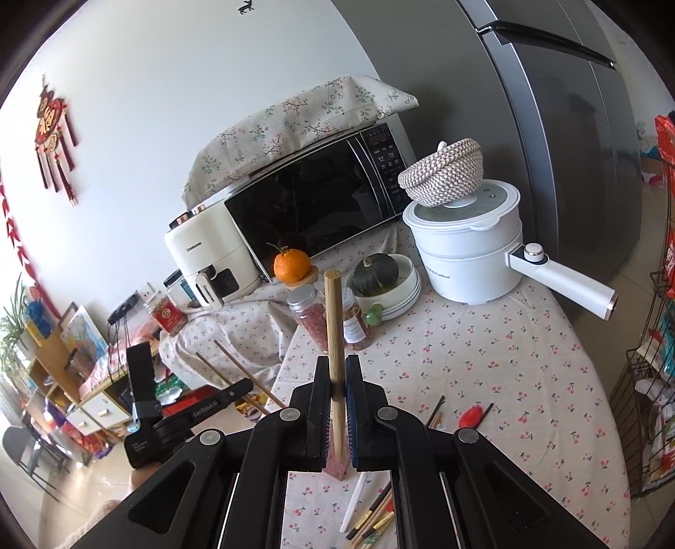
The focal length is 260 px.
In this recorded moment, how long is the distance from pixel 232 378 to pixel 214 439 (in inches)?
32.42

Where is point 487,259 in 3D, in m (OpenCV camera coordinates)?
(0.247, -0.063, 0.381)

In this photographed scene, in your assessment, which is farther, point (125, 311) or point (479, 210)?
point (125, 311)

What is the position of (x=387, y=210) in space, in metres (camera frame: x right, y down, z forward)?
(0.124, -0.223, 0.639)

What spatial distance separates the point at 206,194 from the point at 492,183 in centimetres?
61.5

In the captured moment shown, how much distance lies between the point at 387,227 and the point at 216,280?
20.41 inches

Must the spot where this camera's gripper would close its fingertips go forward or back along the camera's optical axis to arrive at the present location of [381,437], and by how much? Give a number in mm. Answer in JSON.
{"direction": "back", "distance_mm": 56}

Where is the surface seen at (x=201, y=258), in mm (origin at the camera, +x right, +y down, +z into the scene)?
(-391, -109, 659)

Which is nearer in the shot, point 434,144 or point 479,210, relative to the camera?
point 479,210

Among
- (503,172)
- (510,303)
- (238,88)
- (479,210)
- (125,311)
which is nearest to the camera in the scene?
(479,210)

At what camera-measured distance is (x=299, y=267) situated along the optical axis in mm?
552

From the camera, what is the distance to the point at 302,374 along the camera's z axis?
52.1 centimetres

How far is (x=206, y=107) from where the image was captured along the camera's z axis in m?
0.672

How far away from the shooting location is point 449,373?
0.379m

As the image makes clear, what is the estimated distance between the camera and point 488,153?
0.482 metres

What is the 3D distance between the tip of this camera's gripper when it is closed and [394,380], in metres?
0.320

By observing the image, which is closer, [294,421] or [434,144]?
[294,421]

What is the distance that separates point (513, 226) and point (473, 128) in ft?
1.018

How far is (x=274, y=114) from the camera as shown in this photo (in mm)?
463

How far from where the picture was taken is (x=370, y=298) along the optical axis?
49.8 cm

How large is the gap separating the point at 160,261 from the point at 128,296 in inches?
10.89

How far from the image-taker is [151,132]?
65.9cm

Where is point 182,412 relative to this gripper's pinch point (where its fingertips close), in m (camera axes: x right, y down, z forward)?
(-0.141, 0.066, 0.056)

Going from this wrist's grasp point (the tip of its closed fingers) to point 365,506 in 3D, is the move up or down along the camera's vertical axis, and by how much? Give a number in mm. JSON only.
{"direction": "down", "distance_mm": 240}

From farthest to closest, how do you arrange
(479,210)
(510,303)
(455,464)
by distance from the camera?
(510,303)
(479,210)
(455,464)

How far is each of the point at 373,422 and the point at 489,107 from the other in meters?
0.624

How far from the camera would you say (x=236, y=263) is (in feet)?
2.329
